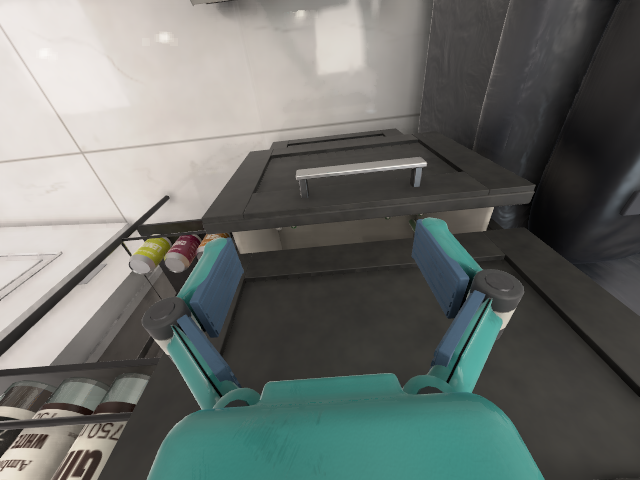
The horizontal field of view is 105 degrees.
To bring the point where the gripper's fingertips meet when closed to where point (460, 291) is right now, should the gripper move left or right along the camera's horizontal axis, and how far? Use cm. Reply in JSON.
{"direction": "right", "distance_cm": 5.1}

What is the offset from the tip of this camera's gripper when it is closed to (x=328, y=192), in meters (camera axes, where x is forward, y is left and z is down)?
(0.175, -0.008, -0.063)

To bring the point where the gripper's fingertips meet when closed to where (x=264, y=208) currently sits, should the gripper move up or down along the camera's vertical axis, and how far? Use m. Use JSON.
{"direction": "up", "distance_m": 0.041}

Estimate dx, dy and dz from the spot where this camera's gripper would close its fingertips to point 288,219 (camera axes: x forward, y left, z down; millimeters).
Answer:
(153, 39, -27)

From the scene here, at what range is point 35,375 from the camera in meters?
0.38

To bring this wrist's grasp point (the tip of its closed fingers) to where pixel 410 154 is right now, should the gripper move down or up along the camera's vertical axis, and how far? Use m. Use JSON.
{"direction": "up", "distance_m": 0.146}

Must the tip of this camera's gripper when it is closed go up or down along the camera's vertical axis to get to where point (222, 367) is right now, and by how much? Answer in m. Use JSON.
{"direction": "down", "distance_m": 0.034}

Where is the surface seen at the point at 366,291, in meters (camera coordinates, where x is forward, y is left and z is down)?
(0.246, -0.046, 0.051)

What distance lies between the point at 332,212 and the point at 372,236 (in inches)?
13.72

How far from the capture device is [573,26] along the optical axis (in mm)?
279

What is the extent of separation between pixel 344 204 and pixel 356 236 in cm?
33.8

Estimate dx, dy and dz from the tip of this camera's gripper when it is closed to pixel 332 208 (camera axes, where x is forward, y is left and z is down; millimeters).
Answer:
(148, -12, -39)

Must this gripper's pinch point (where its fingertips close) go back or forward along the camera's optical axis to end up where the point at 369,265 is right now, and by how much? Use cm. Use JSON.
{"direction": "forward", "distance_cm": 13.2}

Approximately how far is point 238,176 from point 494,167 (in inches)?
14.33

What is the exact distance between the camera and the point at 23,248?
33.04 inches

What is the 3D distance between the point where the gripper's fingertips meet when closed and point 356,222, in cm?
46.3

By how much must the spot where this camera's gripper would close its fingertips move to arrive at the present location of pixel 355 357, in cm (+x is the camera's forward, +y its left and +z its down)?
(5.7, -2.5, 8.8)

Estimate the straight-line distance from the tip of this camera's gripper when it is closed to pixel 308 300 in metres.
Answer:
0.12

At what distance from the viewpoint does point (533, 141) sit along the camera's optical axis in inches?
13.88

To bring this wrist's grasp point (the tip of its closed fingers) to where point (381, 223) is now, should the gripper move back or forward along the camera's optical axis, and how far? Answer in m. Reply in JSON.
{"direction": "forward", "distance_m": 0.456}
